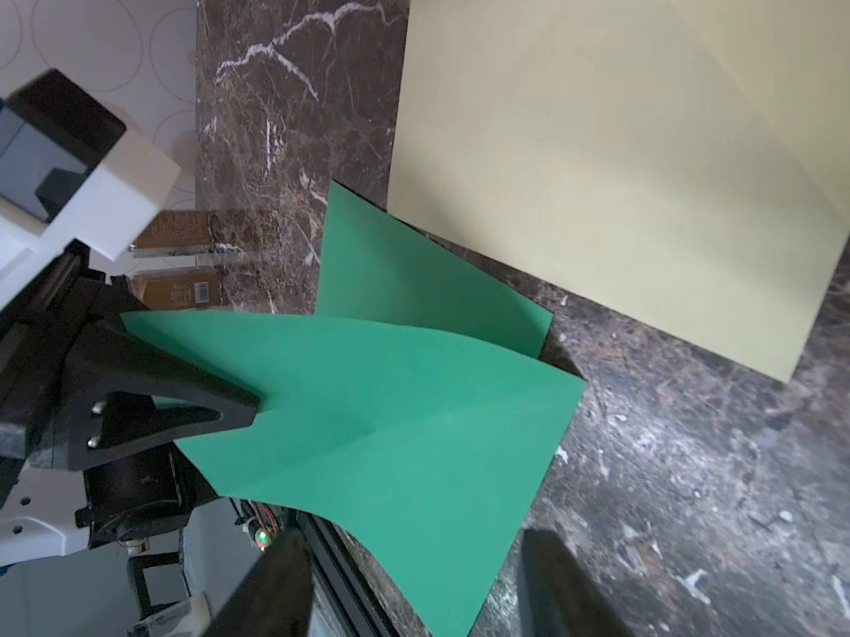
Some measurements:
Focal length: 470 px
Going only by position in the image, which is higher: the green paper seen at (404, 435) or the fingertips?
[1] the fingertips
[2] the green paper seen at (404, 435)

[2] the green paper seen at (404, 435)

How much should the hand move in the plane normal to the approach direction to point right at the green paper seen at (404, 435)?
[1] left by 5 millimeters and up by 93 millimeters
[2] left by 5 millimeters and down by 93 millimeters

[2] left by 5 millimeters and down by 93 millimeters

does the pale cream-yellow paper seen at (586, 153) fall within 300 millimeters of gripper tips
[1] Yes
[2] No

[1] Yes

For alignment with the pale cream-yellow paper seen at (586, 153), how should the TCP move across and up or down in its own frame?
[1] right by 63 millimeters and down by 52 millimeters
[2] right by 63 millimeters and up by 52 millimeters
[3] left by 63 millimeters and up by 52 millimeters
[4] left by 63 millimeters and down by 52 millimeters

[2] right by 63 millimeters and up by 52 millimeters

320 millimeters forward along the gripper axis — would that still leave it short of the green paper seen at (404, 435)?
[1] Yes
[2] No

[2] No

